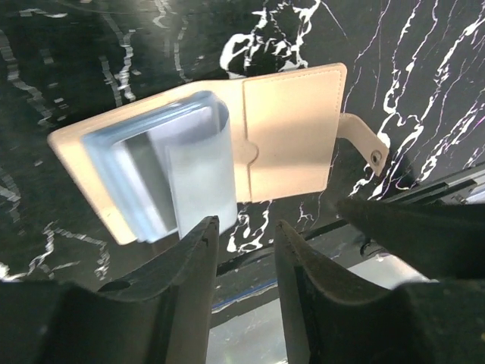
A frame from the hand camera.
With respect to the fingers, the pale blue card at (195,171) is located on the left.
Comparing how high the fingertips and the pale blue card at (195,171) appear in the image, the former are lower.
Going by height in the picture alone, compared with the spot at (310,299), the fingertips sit higher.
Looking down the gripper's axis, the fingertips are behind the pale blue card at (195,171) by 1.8 inches.
